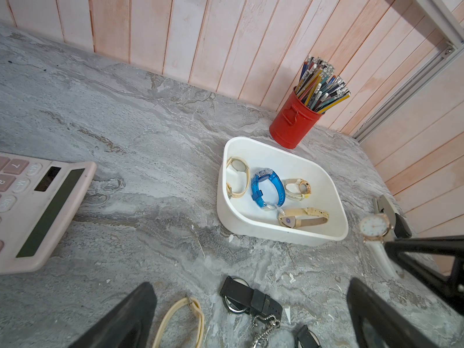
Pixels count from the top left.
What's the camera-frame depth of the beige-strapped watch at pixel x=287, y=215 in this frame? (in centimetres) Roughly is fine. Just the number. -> 35
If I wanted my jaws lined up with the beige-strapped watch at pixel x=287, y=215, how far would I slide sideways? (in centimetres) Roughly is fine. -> 7 to the right
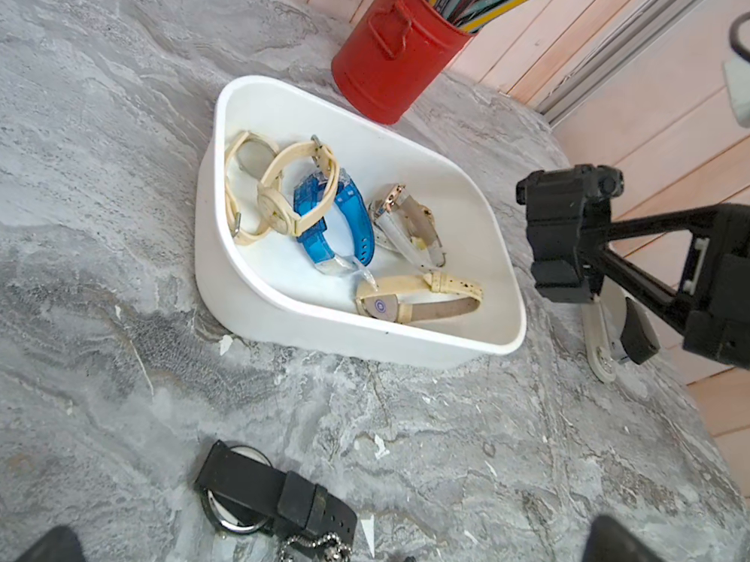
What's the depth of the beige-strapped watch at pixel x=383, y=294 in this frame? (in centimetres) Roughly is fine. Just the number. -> 35
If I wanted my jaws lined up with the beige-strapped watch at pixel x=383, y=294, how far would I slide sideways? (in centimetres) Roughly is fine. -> 3 to the right
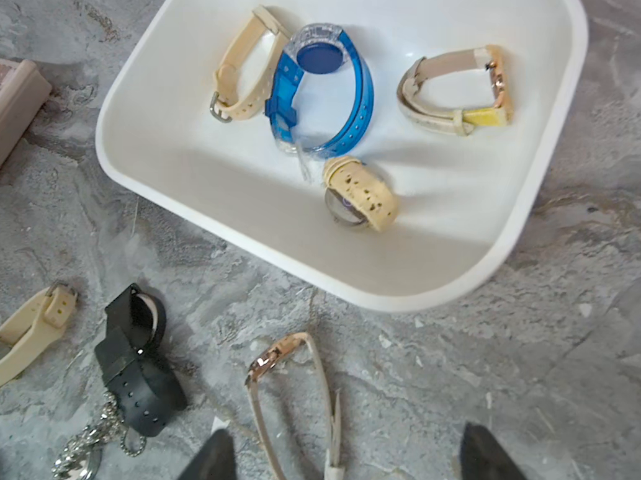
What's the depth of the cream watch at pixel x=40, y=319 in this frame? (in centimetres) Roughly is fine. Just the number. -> 28
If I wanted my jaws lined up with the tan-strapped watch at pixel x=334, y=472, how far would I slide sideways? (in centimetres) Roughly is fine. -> 1 to the left
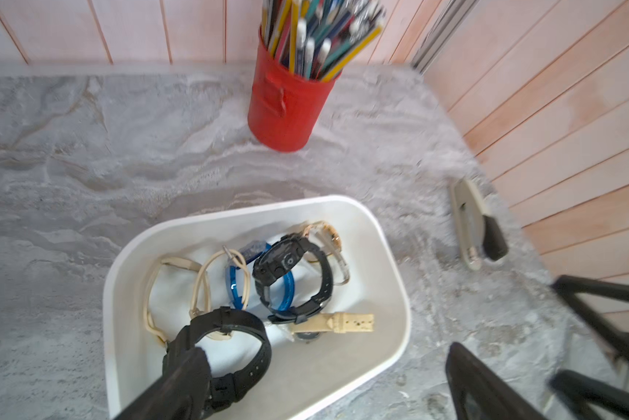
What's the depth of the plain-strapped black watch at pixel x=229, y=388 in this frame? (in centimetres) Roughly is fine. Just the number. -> 21
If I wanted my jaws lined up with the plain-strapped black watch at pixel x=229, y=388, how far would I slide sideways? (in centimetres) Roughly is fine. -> 8 to the left
